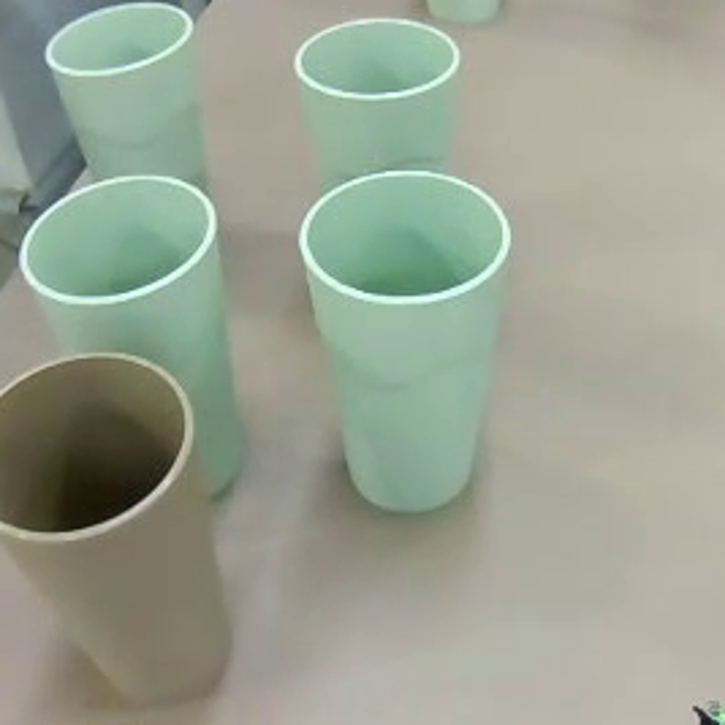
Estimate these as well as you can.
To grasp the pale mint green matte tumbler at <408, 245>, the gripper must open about 0.075 meters.
